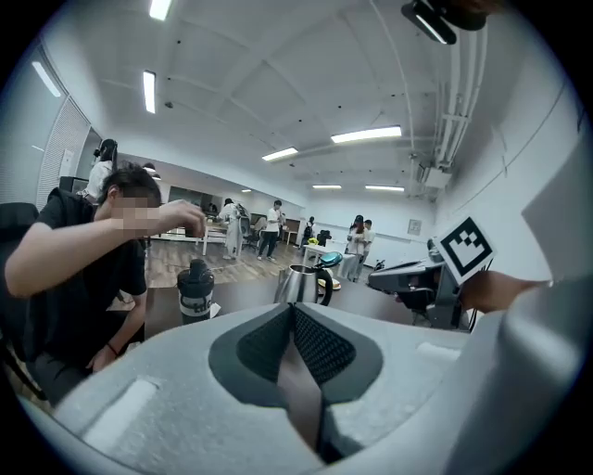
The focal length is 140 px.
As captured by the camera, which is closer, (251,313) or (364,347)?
(364,347)

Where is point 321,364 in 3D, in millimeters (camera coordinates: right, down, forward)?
(17, 82, 71)

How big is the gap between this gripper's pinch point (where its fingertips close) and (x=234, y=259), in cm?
351.8

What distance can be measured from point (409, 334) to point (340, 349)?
39 millimetres

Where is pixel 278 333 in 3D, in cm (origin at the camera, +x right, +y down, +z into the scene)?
(-1.2, 6.9, 8.8)

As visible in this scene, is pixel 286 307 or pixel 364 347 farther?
pixel 286 307

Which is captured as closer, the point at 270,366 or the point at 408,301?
the point at 270,366

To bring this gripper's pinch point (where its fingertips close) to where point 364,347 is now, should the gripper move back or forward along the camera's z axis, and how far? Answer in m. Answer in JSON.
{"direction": "back", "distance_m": 0.058}

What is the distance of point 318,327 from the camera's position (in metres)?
0.08

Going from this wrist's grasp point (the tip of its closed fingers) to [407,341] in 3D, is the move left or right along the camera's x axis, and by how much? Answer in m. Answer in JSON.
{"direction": "right", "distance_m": 0.048}

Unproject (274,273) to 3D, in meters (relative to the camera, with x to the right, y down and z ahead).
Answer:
(-0.460, 0.807, 3.053)

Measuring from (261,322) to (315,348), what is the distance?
4.0 centimetres

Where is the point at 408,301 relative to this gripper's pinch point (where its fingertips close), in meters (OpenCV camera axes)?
(0.174, 0.050, 0.068)

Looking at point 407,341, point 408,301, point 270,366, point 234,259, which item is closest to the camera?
point 407,341

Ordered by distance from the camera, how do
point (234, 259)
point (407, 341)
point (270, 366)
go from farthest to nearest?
point (234, 259)
point (270, 366)
point (407, 341)

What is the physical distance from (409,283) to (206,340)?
0.789 ft

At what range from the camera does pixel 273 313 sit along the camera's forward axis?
9.1cm

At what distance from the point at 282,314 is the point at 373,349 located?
0.210 feet

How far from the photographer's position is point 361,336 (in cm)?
6.1

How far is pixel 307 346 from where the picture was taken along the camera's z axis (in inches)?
3.39

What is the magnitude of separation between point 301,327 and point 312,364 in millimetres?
28

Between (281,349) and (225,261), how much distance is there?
3.32 metres

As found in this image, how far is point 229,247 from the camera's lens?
121.76 inches

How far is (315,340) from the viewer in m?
0.08

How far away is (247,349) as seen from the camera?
6.2 centimetres

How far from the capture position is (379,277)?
203mm

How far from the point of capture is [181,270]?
77.71 inches
